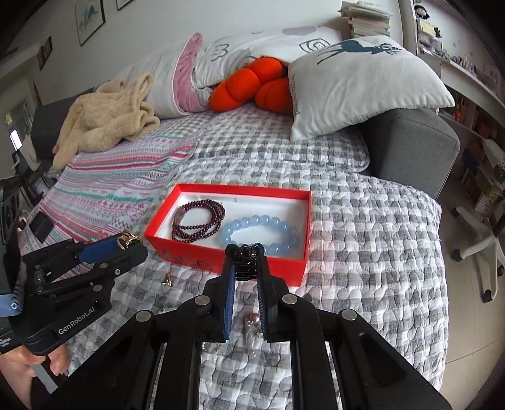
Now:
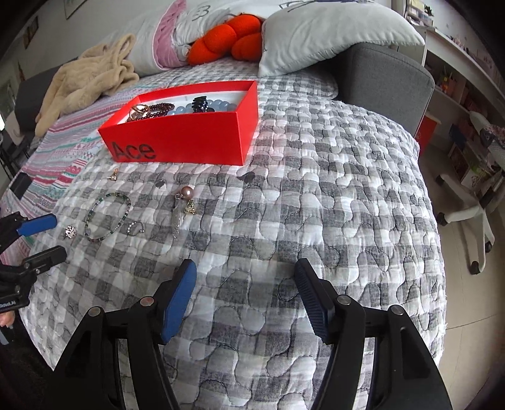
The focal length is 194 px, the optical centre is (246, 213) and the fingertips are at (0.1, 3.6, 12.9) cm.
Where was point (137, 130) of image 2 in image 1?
[193, 250]
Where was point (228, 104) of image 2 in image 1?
[287, 226]
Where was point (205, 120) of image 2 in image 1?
[274, 263]
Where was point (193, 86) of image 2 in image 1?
[241, 185]
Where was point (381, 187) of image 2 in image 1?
[408, 291]
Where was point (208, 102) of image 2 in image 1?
[265, 219]
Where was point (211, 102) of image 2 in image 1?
[268, 219]
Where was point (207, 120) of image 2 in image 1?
[275, 263]
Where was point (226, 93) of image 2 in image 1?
[279, 201]
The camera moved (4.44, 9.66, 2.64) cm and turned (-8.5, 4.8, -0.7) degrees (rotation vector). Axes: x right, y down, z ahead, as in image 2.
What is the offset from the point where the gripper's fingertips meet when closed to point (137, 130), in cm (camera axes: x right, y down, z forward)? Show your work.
Same point in image 1: (193, 250)
Lens distortion: too large to triangulate
Estimated depth ≈ 16.5 cm
Right of the camera ≈ -11.3 cm
Down from the camera ≈ -8.6 cm
Offset = (right, down, depth) − fingertips = (-11.3, -8.6, 16.5) − (0.1, 3.6, 12.9) = (-11.4, -12.2, 3.6) cm
Is that point where the fingertips would close? no
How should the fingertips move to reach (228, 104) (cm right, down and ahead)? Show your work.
Same point in image 1: (287, 226)
Lens distortion: too large to triangulate
Estimated depth ≈ 17.9 cm
Right of the camera ≈ -1.9 cm
Down from the camera ≈ -11.3 cm
Offset = (right, down, depth) − fingertips = (-1.9, -11.3, 17.9) − (0.1, 3.6, 12.9) = (-2.0, -14.9, 5.0) cm
Is that point where the fingertips would close? no
